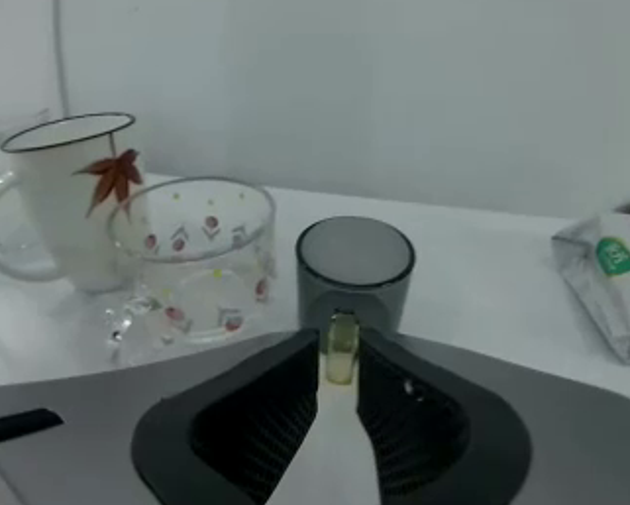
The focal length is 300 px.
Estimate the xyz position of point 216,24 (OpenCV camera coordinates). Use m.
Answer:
(-0.136, -0.294, 0.309)

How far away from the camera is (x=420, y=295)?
0.182 metres

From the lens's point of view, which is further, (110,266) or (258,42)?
(258,42)

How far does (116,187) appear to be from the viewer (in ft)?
0.455

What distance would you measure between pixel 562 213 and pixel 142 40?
749 mm

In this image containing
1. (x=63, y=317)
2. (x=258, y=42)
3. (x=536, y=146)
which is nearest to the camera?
(x=63, y=317)

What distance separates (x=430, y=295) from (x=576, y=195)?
0.464 metres

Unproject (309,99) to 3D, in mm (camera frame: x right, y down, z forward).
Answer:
(-9, -203, 360)

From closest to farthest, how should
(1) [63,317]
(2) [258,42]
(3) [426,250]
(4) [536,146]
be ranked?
(1) [63,317], (3) [426,250], (2) [258,42], (4) [536,146]

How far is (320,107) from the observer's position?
0.365 meters

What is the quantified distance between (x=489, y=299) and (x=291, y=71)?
0.346 metres

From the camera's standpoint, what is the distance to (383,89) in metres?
0.344

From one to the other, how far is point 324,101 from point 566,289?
34.1cm

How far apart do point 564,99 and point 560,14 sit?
0.127m

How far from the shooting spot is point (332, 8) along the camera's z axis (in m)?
0.288

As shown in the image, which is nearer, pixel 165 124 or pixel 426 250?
pixel 426 250

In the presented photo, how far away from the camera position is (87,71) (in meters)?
0.355

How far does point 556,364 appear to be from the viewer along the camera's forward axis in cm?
13.2

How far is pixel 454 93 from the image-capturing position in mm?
338

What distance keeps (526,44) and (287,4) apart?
336 millimetres

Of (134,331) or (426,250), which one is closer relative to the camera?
(134,331)

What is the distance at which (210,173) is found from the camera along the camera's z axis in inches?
17.24

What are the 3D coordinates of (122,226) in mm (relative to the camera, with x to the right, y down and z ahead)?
(-108, -11, 152)
